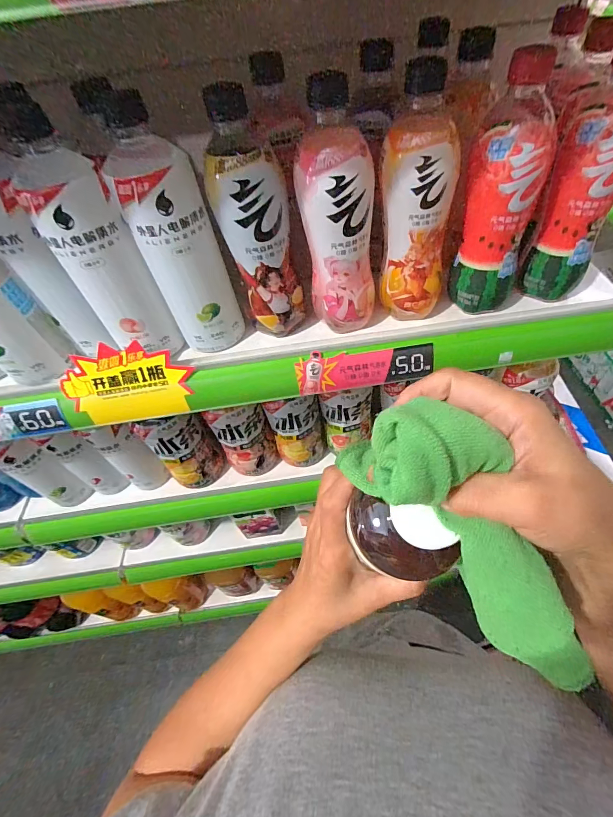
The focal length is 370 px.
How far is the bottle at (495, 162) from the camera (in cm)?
33.7
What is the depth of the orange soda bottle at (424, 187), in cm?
34.8
